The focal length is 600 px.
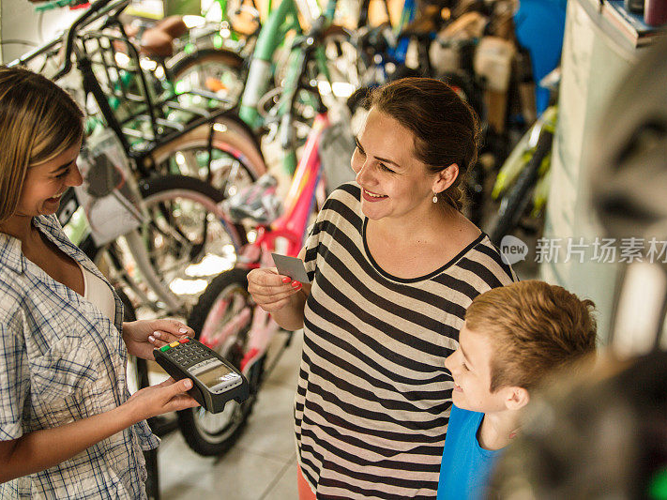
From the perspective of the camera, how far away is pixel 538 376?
89cm

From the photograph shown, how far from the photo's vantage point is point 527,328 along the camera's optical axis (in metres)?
0.90

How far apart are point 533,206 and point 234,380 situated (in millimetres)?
2757

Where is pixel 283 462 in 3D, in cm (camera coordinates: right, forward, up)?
(-22, 270, -96)

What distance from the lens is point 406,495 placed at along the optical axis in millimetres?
1309

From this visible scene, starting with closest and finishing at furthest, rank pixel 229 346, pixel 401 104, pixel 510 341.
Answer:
pixel 510 341 → pixel 401 104 → pixel 229 346

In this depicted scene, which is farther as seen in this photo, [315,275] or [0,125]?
[315,275]

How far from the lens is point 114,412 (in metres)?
1.16

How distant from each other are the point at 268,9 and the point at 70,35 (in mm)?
2697

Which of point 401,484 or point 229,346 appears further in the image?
point 229,346

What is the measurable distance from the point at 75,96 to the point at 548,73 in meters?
3.22

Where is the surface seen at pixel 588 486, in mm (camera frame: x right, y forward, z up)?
(96, 227, -89)

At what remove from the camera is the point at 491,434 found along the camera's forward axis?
3.35ft

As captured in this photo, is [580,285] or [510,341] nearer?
[510,341]

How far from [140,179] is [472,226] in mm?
1580

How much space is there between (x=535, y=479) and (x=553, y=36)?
4404 mm

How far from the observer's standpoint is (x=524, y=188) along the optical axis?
10.5ft

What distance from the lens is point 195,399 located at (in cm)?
123

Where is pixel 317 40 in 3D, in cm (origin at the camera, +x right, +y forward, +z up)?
(-10, 358, 125)

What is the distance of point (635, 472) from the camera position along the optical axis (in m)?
0.22

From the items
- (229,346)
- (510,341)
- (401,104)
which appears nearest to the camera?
(510,341)

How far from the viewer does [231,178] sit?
3.20 meters

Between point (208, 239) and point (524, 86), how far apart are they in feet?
8.72
